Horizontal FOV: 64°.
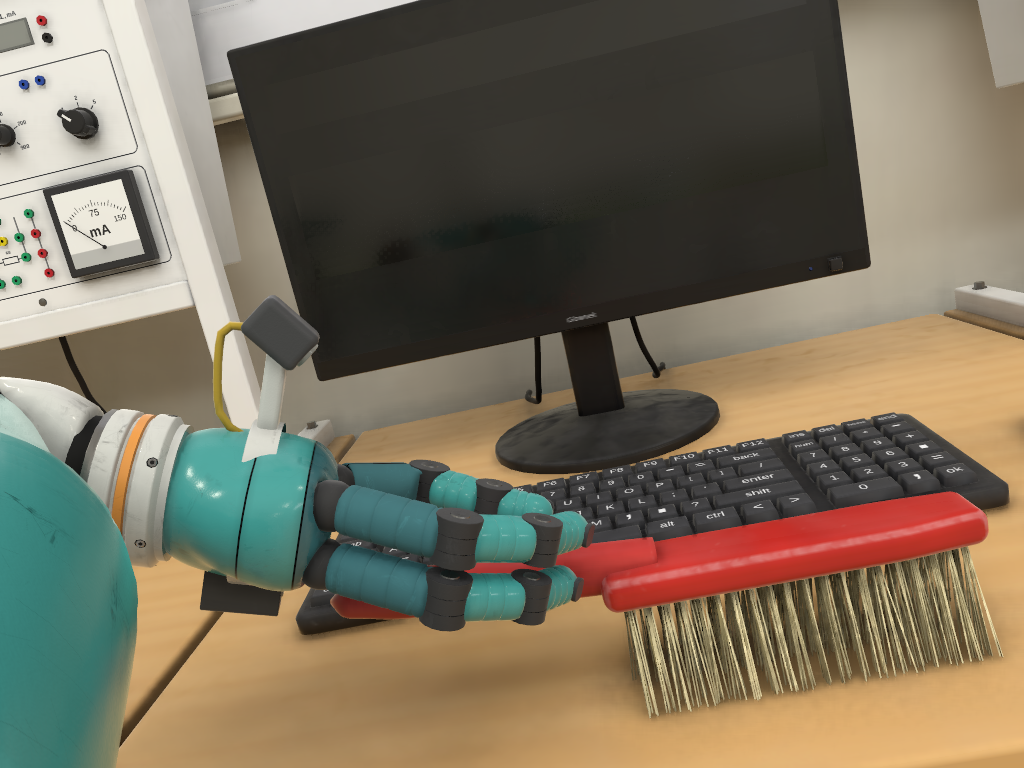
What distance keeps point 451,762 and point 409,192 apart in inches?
18.73

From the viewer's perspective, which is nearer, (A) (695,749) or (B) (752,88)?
(A) (695,749)

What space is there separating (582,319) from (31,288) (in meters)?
0.502

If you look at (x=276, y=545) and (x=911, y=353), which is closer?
(x=276, y=545)

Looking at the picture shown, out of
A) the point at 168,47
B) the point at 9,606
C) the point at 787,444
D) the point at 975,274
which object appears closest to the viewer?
the point at 9,606

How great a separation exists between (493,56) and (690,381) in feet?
1.285

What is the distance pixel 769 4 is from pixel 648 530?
43.1cm

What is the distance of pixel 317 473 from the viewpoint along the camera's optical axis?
0.306 meters

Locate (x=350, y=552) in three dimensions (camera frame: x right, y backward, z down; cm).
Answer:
(-6.0, -30.2, 6.2)

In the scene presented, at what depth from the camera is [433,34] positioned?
2.169 feet

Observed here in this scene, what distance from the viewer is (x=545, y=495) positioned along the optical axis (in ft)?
1.853

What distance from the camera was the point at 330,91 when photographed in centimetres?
67.7

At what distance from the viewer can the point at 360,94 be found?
676 millimetres

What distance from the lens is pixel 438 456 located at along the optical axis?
0.803 meters

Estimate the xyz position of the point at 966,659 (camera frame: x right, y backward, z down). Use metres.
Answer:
(0.189, -0.339, 0.115)

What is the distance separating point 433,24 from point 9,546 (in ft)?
2.069

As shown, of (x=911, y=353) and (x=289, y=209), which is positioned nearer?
(x=289, y=209)

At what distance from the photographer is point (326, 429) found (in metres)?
0.946

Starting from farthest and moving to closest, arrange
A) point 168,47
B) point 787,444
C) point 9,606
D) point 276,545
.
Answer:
point 168,47 → point 787,444 → point 276,545 → point 9,606

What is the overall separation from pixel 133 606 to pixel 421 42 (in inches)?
23.90

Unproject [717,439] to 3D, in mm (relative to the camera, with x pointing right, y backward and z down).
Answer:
(169, -671, 46)

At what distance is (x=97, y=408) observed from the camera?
0.321 meters

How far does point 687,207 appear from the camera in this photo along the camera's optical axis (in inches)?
26.69
